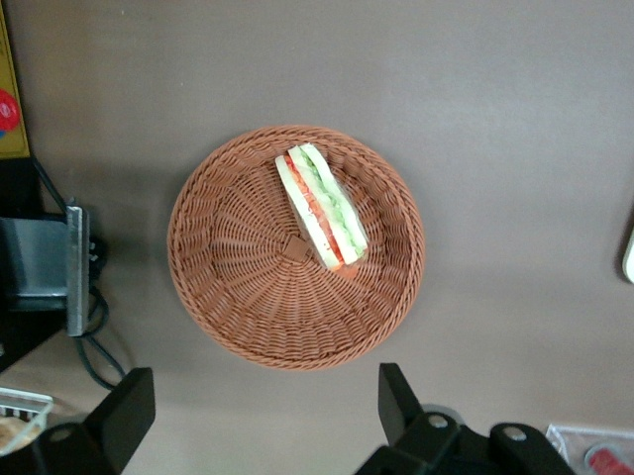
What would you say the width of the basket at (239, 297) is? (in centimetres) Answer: approx. 29.1 cm
